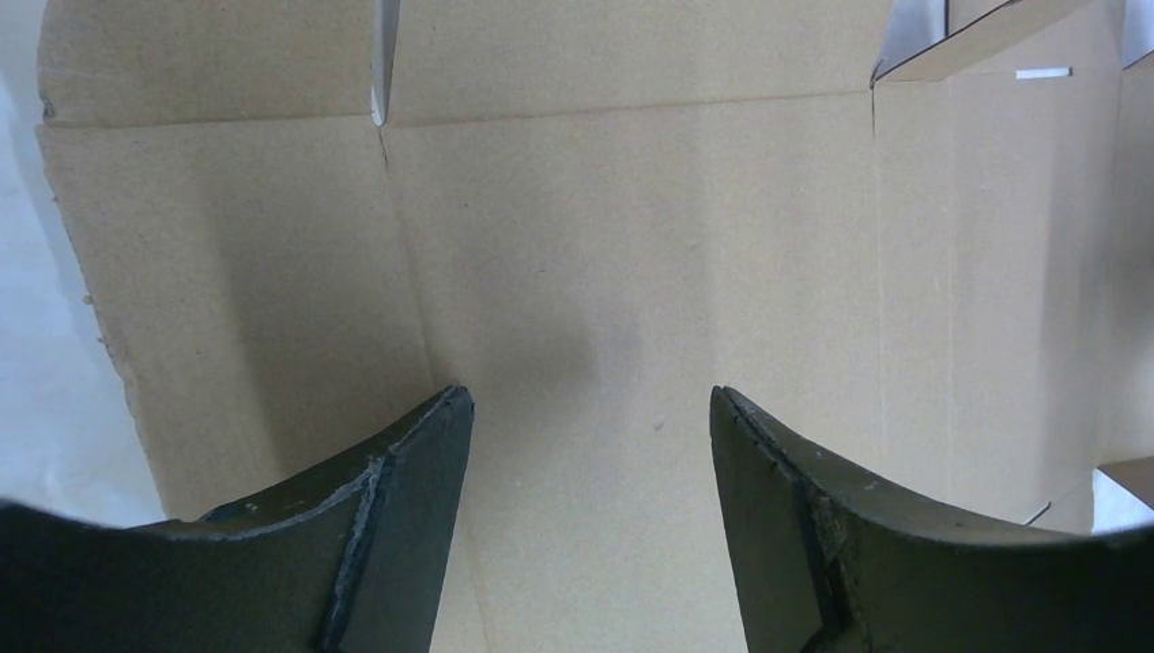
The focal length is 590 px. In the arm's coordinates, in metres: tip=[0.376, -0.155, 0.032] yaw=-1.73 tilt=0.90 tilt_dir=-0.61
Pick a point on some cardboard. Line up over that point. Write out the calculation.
Cardboard: at (655, 210)
Going straight down, the gripper lands at: (551, 389)
Offset right in the image ≈ 0.034 m
Offset up in the image ≈ 0.052 m
Image right, in the arm's axes = (cos(yaw), sin(yaw)) = (cos(-1.73), sin(-1.73)) = (-0.159, -0.987)
Image up, in the arm's axes = (-sin(yaw), cos(yaw)) = (0.987, -0.159)
Move = offset right × image right + offset up × image up = 0.034 × (-0.159, -0.987) + 0.052 × (0.987, -0.159) = (0.046, -0.042) m
Goal = tip + move = (0.376, -0.155) + (0.046, -0.042) = (0.422, -0.197) m
Length of the move = √(0.046² + (-0.042)²) = 0.062 m
Lined up before the move (within 0.02 m)? 0.062 ≥ 0.02, so no
